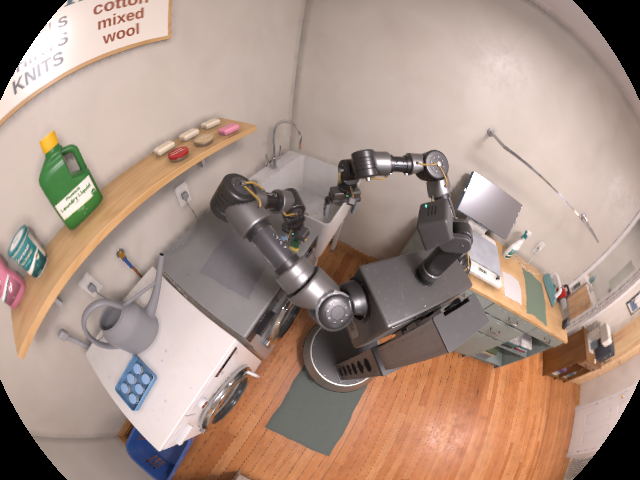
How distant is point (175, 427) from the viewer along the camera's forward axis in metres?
0.392

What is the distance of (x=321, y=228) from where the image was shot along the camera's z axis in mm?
1089

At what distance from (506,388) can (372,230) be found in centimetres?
233.5

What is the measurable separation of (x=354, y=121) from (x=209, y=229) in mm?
1061

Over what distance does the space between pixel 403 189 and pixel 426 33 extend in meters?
1.029

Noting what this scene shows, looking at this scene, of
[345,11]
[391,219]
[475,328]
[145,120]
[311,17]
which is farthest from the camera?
[391,219]

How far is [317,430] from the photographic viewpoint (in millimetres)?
1033

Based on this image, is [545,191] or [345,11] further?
[545,191]

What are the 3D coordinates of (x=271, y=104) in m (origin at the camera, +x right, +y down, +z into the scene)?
(-0.295, -0.823, 1.071)

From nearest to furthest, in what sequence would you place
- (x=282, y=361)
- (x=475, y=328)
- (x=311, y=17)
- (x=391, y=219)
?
(x=475, y=328), (x=311, y=17), (x=282, y=361), (x=391, y=219)

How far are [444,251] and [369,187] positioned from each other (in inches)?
44.92

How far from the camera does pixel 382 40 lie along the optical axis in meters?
0.734

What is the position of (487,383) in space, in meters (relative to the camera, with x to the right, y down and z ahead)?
(1.661, 1.423, 1.258)

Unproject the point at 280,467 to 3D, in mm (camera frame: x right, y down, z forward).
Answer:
(-270, 1554, 807)

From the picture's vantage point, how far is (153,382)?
1.515ft

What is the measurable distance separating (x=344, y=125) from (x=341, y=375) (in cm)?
155.5

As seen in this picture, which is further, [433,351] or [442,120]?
[442,120]

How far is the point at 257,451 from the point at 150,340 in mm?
1130

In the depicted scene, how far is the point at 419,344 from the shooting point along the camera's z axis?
0.440 meters

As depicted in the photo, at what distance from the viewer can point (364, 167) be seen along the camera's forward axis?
1.892 ft

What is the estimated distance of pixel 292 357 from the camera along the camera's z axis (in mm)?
1372

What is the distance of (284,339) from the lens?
1.451m

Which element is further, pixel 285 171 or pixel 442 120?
pixel 285 171
